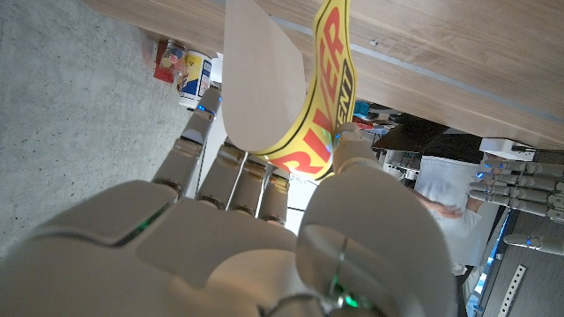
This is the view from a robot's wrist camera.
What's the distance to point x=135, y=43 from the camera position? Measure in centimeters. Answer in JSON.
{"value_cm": 71.2}

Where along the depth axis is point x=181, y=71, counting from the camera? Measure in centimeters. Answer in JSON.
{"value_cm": 82.1}

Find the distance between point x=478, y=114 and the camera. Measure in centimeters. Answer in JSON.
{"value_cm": 53.3}

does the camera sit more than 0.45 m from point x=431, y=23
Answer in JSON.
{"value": false}

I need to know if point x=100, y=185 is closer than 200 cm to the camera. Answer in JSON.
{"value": true}

